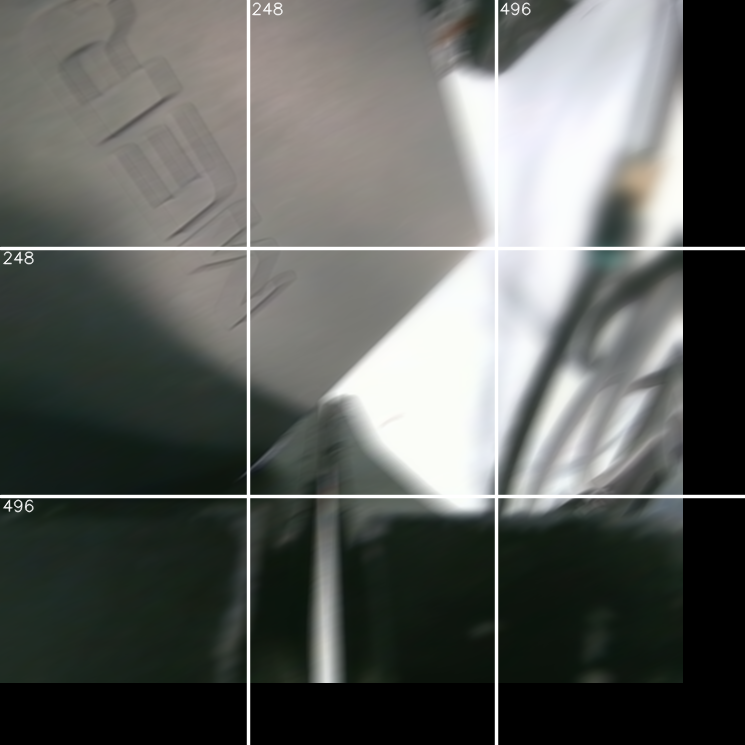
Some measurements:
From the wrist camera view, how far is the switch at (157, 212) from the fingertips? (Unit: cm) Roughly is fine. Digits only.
9
